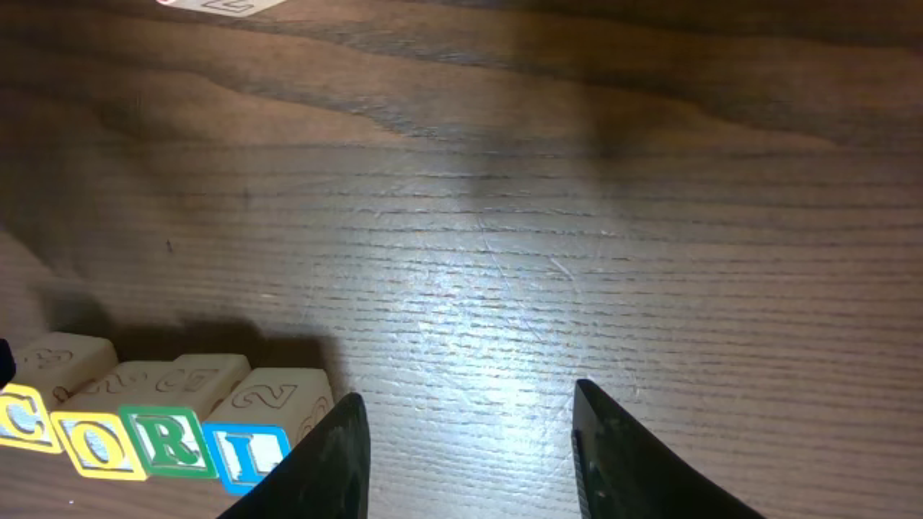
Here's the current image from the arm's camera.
The distance separating the yellow block @ <26, 433> from the fingertips is 171 mm.
